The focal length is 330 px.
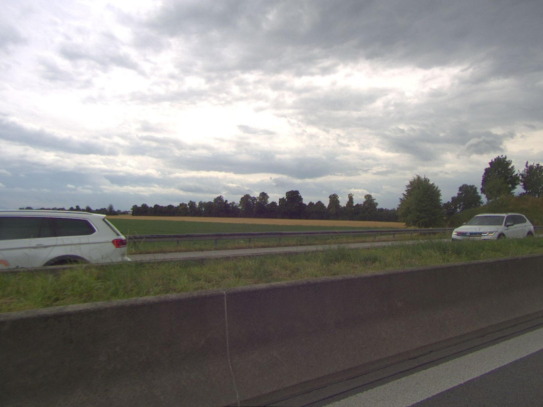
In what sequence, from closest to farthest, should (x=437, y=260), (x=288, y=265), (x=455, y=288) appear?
(x=288, y=265), (x=455, y=288), (x=437, y=260)

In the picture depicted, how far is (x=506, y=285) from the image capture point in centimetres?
510

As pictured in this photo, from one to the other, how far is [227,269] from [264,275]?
416mm

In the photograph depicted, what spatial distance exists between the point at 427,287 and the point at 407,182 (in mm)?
55061

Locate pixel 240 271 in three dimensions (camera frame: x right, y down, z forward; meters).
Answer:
(-0.35, 0.72, 3.64)

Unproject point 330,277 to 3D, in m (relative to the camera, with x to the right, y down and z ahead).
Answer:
(0.58, 0.70, 3.32)

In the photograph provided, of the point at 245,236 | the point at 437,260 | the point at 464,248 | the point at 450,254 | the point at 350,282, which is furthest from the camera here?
the point at 245,236

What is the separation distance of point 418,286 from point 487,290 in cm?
159

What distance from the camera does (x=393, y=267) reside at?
3.95 metres

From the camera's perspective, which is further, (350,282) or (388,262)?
(388,262)

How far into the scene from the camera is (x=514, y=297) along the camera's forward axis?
5.02 m

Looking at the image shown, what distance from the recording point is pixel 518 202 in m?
51.3

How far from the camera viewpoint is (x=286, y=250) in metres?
5.30

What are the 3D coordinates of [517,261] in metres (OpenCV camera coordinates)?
(3.82, 0.87, 5.41)

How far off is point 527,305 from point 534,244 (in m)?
2.71

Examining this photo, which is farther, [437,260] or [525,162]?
[525,162]

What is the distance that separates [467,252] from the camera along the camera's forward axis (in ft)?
19.1

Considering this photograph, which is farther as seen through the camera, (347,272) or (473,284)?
(473,284)

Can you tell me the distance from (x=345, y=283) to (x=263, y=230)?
4.20 metres

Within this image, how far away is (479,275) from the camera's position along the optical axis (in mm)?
4782

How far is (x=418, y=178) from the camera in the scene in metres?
54.5

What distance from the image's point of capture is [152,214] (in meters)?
6.48

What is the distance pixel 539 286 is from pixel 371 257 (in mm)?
3044
